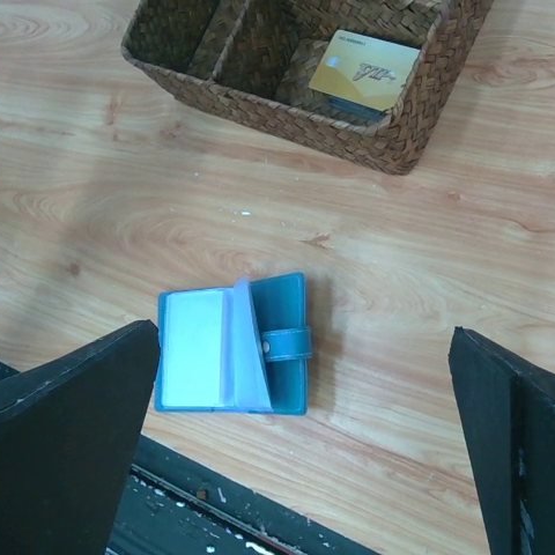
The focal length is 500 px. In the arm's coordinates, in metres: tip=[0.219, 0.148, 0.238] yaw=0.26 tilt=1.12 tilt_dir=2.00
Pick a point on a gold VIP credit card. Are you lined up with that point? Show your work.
Gold VIP credit card: at (364, 64)
Spot straight below the gripper: (425, 362)
Error right in the image ≈ -0.029 m
Error up in the image ≈ 0.229 m
Image right, in the arm's axes = (cos(yaw), sin(yaw)) = (cos(0.26), sin(0.26)) = (0.966, 0.257)
Image up, in the arm's axes = (-sin(yaw), cos(yaw)) = (-0.257, 0.966)
Move = error right * image right + error up * image up = -0.029 * (0.966, 0.257) + 0.229 * (-0.257, 0.966) = (-0.087, 0.214) m
Goal = tip + move = (0.219, 0.148) + (-0.087, 0.214) = (0.132, 0.362) m
Length of the move = sqrt((-0.087)^2 + 0.214^2) = 0.231 m
Lined up (within 0.02 m)? 0.231 >= 0.02, so no
